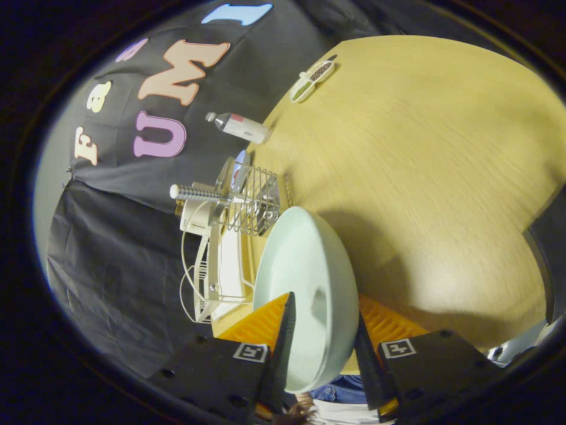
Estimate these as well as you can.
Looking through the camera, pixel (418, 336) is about 5.1 cm away.
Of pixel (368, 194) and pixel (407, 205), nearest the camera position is pixel (407, 205).
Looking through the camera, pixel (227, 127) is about 44.7 cm away.
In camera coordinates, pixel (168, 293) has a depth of 80.6 cm.
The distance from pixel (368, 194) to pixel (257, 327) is 14.4 cm.
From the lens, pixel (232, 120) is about 43.4 cm away.
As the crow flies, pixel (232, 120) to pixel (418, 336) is 54.4 cm.
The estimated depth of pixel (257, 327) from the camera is 9.3 cm.
